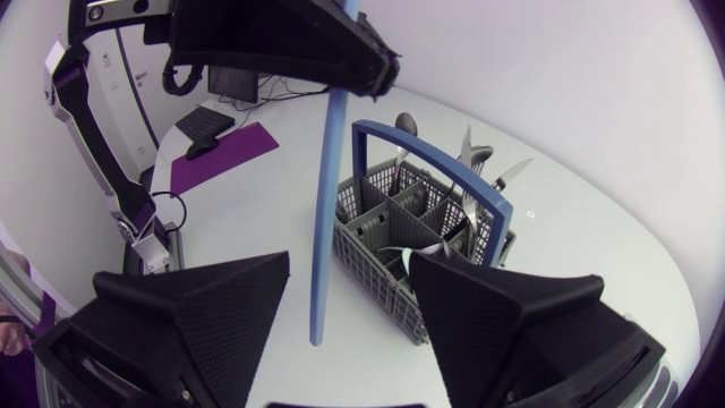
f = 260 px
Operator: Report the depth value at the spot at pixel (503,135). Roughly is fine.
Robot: roughly 0.65 m
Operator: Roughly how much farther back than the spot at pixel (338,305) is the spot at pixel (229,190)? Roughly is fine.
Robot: roughly 0.23 m
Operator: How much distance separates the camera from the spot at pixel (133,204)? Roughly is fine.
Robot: roughly 0.31 m
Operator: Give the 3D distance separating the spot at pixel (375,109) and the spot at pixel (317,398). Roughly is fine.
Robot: roughly 0.81 m
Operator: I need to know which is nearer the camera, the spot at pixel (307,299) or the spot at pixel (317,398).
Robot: the spot at pixel (317,398)
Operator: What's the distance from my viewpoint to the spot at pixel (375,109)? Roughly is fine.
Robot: roughly 0.84 m
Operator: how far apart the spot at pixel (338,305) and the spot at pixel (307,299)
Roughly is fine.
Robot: roughly 0.05 m
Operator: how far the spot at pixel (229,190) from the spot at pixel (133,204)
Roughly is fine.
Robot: roughly 0.27 m
